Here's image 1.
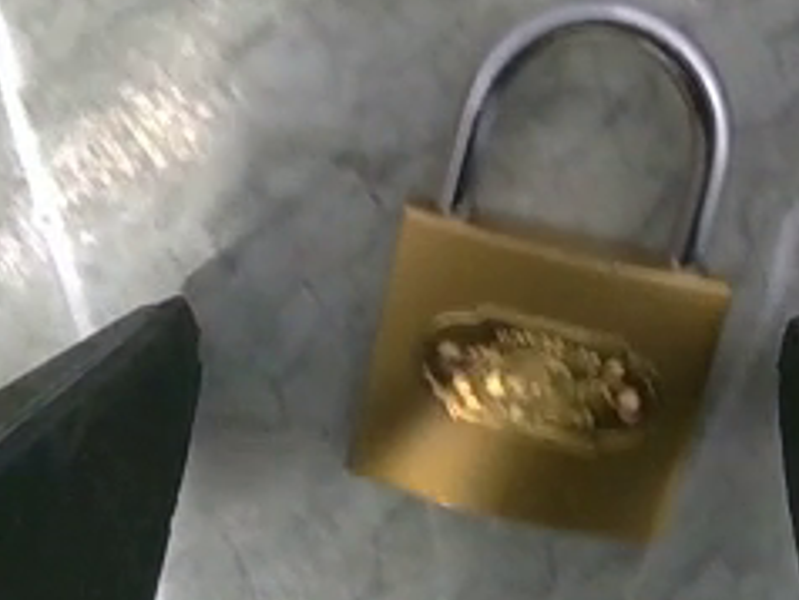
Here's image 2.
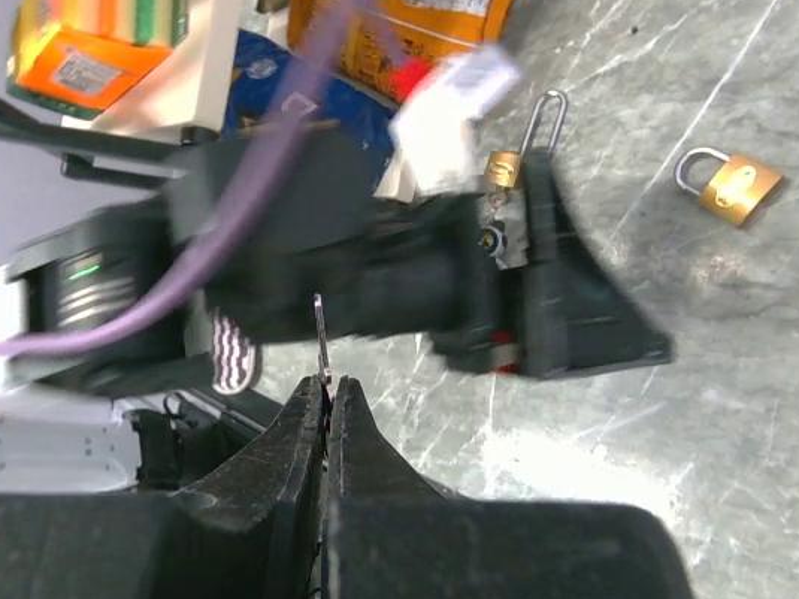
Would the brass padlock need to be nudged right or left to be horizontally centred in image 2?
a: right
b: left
b

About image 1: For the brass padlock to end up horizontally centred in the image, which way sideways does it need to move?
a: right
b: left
b

